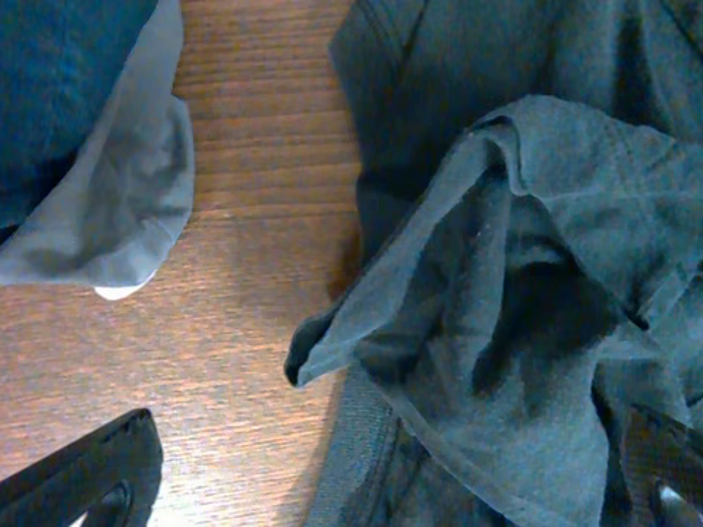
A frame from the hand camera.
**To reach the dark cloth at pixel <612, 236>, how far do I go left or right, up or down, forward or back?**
7.4 centimetres to the right; 1.1 centimetres up; 7.6 centimetres forward

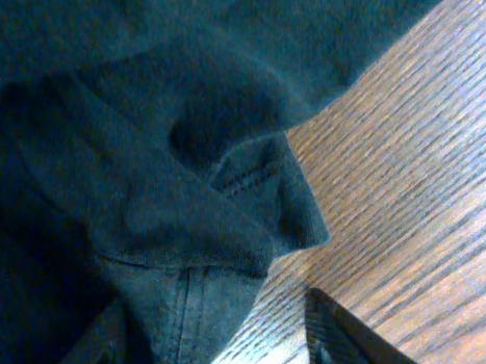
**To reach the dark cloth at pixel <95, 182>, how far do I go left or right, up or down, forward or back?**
2.8 centimetres to the left; 3.8 centimetres up; 0.2 centimetres forward

